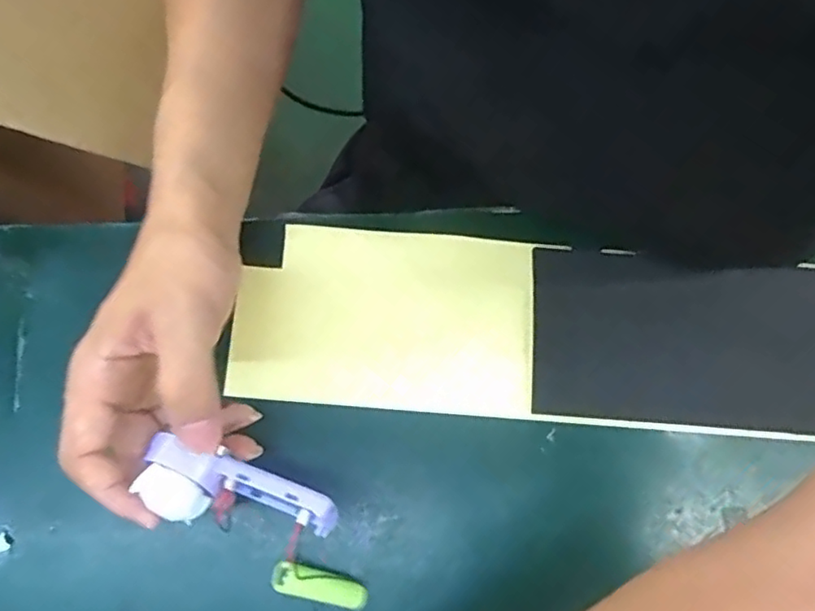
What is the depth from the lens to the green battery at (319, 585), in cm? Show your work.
Edge pixels: (271, 574), (368, 596)
Real span across the line of sight ≈ 4.9 cm
Span in the image = sqrt((368 - 271)^2 + (596 - 574)^2) = 99 px
Focal length ≈ 620 px
Distance from the camera = focal length * real span / span in the image = 620 * 4.9 / 99 = 30.7 cm
